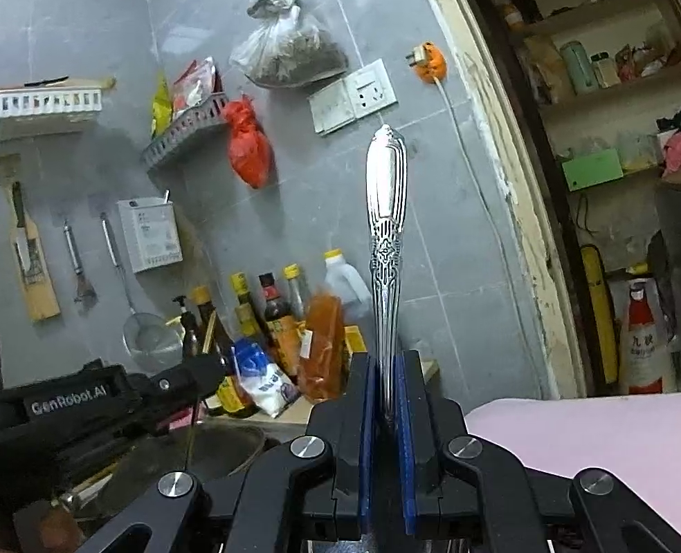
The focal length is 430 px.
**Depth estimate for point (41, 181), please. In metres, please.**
approximately 0.741 m

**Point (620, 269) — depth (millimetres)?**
approximately 1540 mm

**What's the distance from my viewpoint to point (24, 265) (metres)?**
approximately 0.678 m

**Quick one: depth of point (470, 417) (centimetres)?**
approximately 51.3 cm

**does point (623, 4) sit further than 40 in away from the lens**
yes

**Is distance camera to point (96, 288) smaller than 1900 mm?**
yes

